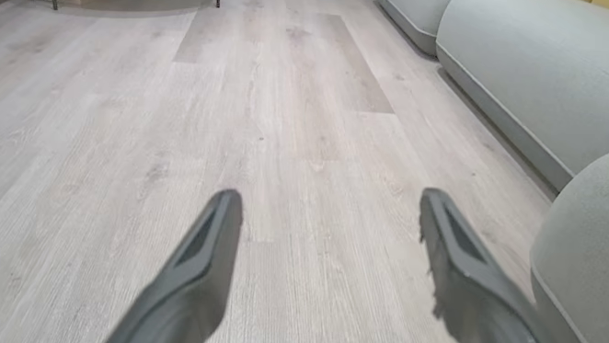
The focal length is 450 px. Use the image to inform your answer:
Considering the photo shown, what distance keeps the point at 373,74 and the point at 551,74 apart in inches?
28.26

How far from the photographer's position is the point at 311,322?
0.721m

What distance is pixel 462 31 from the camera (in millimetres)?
1507

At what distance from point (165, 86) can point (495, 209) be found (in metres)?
0.997

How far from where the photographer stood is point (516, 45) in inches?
47.36

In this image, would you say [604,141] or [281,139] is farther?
[281,139]

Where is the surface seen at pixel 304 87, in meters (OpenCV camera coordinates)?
(-0.002, -0.280, 1.491)

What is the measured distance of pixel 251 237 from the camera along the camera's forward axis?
87.3 centimetres

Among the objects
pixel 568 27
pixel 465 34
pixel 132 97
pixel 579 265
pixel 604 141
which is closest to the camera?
pixel 579 265

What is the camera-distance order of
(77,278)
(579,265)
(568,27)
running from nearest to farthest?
(579,265) < (77,278) < (568,27)

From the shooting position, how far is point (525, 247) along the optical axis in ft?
2.956

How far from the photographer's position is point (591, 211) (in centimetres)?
57.5

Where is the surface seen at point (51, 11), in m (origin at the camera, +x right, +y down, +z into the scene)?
(-1.040, -0.662, 1.891)

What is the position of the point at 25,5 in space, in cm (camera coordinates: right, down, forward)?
(-116.4, -69.7, 191.3)

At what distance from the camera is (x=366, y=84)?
1576mm

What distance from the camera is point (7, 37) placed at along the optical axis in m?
1.598

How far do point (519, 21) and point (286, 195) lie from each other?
85.3 cm

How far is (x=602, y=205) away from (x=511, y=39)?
816 mm

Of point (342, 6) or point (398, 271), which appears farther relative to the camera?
point (342, 6)

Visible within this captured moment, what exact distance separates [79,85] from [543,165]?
1.295 m

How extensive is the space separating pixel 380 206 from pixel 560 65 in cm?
55.9

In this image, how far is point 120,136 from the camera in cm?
112.7
